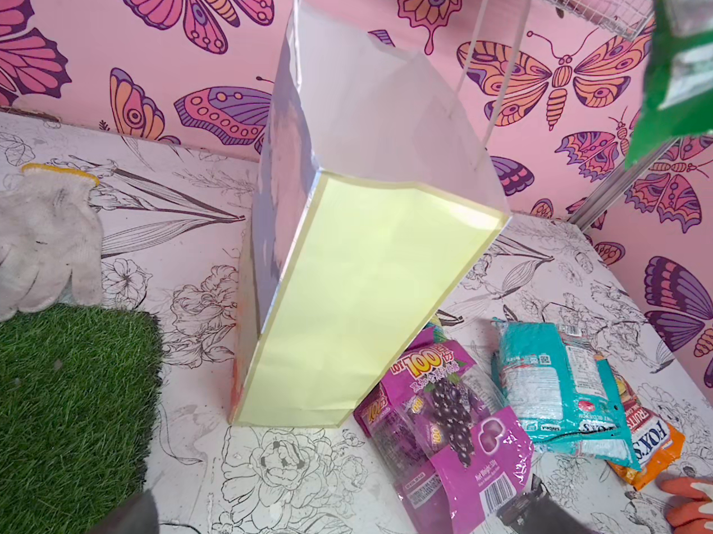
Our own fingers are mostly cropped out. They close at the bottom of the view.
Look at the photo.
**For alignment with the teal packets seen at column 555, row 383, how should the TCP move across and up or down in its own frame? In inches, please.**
Right 10.4 in, down 7.6 in.

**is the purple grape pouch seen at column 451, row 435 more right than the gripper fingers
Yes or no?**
Yes.

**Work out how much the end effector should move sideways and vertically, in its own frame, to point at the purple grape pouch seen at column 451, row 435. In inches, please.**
Right 4.3 in, down 6.9 in.

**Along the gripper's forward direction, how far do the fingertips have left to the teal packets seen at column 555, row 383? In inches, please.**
11.7 in.

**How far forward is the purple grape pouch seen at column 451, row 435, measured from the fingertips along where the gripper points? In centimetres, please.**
20.2 cm.

